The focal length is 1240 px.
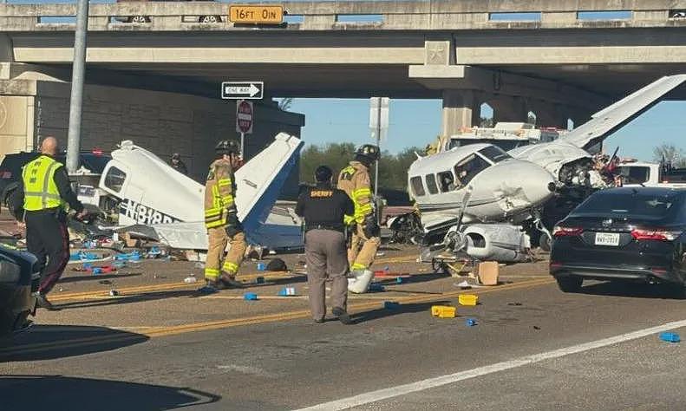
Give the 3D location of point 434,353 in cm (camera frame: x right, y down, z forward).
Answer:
(80, 131, 1099)

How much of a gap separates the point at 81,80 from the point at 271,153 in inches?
270

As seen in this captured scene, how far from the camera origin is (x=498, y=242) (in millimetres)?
19906

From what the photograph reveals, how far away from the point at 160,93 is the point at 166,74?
1.08m

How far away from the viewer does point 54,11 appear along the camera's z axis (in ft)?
149

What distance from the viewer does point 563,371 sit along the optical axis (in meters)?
10.1

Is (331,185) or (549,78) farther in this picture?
(549,78)

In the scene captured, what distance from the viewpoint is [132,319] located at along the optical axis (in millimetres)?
12828

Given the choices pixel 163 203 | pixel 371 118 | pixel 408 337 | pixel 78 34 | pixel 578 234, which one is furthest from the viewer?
pixel 371 118

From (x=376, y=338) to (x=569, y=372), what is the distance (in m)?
2.31

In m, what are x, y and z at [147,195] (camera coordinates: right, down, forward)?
(-3.34, -0.17, 21.19)

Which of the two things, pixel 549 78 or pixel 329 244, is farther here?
pixel 549 78

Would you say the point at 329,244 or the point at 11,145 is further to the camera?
the point at 11,145

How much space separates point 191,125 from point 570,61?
771 inches

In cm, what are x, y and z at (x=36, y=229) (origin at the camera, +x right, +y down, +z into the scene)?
(-316, 25, 1285)

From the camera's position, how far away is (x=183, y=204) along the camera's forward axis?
67.7 ft

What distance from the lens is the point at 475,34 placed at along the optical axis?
41.4 m

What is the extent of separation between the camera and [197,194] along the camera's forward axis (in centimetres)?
2092

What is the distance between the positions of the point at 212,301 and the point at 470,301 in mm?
3036

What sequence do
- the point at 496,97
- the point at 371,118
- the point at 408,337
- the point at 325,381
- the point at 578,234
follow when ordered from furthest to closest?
the point at 496,97 > the point at 371,118 > the point at 578,234 > the point at 408,337 > the point at 325,381

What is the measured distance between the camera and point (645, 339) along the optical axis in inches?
474

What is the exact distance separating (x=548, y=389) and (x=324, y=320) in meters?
3.98

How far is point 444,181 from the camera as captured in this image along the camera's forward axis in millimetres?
23047
